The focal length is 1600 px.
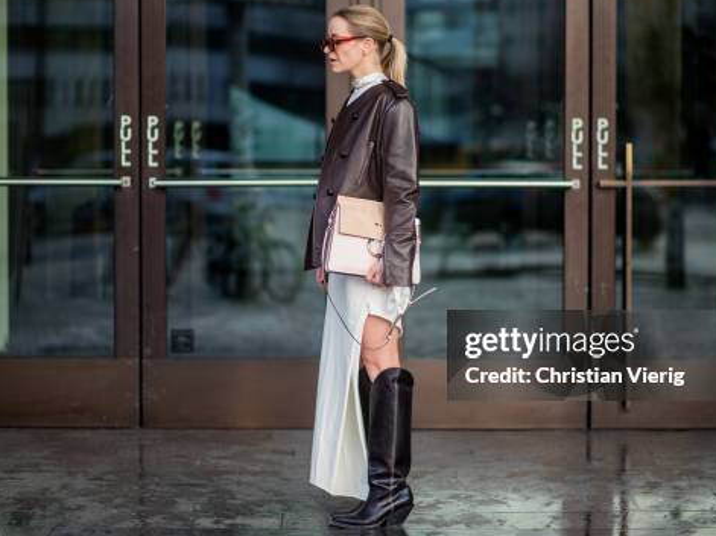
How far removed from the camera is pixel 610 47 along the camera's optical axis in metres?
8.06

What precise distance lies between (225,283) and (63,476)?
2.55 meters

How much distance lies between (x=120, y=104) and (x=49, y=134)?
52 cm

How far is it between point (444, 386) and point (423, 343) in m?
0.69

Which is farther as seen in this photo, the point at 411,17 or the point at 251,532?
the point at 411,17

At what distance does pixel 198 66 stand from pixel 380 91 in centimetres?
303

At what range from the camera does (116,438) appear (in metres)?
7.84

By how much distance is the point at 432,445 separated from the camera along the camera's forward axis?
773 cm

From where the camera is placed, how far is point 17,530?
5.94m

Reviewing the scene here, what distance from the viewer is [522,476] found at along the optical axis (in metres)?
7.03

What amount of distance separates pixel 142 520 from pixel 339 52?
1.92 metres

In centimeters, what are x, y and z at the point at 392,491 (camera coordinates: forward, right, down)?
(594, 13, 83)

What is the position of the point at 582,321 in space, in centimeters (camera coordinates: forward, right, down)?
(814, 114, 27)

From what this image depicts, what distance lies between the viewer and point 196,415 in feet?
26.5

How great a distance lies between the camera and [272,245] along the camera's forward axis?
9.55 meters

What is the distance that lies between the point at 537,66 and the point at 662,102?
71cm

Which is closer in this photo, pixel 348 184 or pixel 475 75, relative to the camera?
pixel 348 184

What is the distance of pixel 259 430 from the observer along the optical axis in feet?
26.4

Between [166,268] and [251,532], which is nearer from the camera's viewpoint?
[251,532]

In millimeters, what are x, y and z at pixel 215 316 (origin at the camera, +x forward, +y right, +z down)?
(8850, -789, 268)

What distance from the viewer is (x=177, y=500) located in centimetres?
648
